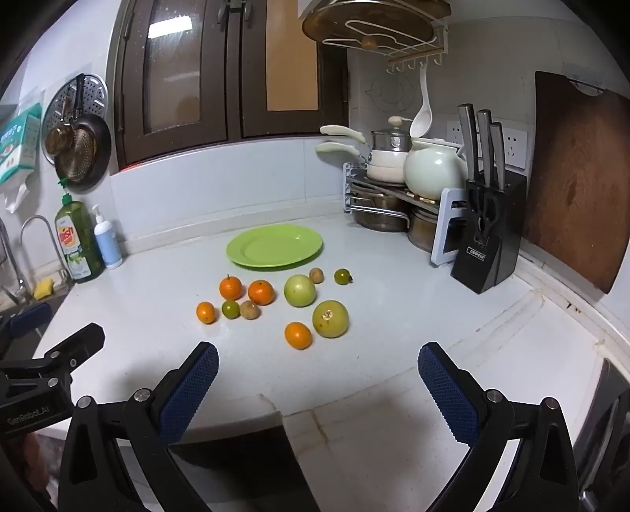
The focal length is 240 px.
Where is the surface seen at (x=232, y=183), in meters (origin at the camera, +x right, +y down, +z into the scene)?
(-0.243, -0.245, 0.622)

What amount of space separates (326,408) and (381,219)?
0.51 metres

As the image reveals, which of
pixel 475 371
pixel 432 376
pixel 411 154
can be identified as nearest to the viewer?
pixel 432 376

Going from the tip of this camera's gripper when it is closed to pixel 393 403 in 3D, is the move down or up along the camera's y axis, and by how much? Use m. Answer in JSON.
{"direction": "down", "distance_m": 0.107}

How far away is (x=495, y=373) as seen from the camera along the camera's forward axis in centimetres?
23.6

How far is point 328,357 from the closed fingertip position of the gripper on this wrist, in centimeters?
17.6

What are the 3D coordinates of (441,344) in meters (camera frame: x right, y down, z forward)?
(0.171, 0.102, 0.296)

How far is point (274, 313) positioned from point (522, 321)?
43.0 centimetres

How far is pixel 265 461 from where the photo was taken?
0.19m

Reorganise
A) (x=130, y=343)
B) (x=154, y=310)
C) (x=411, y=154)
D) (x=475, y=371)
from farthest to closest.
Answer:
(x=411, y=154) > (x=154, y=310) > (x=130, y=343) > (x=475, y=371)

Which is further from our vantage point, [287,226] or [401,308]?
[287,226]

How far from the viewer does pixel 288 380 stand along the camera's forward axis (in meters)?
0.26

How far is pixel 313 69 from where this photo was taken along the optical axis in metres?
0.59

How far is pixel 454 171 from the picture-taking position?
1.285ft

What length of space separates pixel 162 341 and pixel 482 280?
0.55m

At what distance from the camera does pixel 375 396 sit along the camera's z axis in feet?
0.78

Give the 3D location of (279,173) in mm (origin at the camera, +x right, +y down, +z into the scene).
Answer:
(-114, -281, 659)

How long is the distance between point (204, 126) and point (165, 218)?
0.961ft

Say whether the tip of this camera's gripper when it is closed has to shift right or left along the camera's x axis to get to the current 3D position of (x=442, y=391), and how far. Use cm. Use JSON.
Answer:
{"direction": "right", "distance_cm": 4.8}

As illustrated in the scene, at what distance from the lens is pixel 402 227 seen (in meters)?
0.63

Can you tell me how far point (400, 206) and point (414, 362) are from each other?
17.16 inches

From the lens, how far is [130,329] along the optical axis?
0.31 metres

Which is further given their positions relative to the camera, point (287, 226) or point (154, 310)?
point (287, 226)

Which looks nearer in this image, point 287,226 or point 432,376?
point 432,376

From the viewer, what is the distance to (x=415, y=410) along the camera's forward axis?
0.707 feet

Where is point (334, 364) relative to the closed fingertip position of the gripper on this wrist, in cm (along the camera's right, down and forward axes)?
(1.9, 7.7, 15.0)

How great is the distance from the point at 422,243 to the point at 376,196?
0.17 meters
